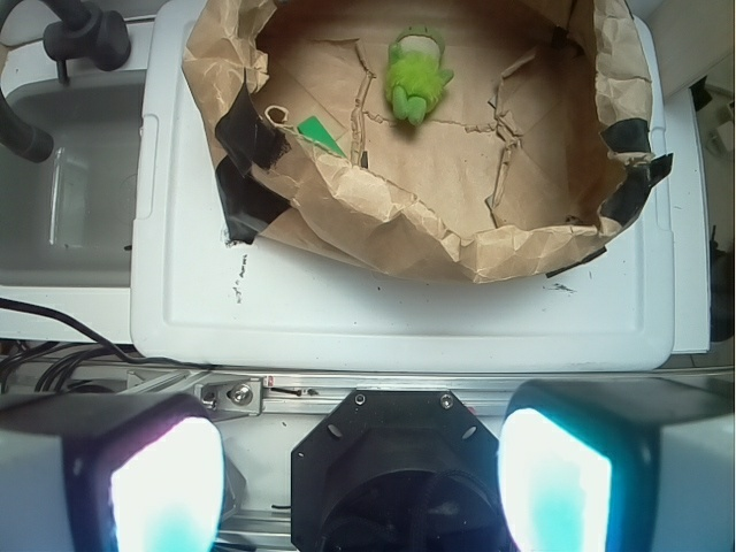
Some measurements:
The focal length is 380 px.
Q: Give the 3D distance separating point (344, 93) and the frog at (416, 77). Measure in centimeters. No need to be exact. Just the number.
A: 6
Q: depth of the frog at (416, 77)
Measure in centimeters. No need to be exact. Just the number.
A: 27
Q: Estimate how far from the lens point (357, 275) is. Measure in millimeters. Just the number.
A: 296
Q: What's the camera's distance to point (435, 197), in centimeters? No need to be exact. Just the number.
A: 29
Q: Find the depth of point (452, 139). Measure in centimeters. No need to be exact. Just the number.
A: 29
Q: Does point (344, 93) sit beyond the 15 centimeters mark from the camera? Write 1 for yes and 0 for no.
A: 1
